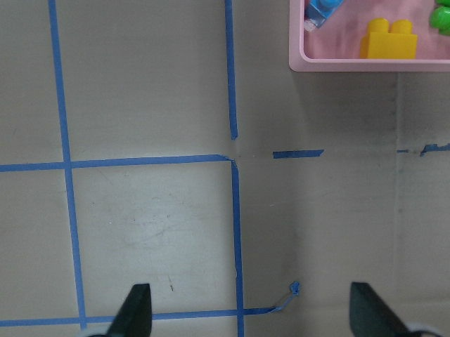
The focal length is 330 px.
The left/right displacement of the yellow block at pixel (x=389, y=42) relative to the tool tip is 19.9 centimeters right.
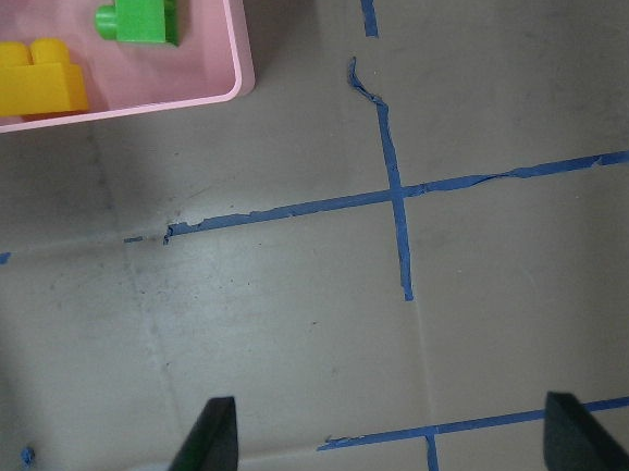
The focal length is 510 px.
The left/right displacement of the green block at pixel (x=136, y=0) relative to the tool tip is 17.7 centimeters left.
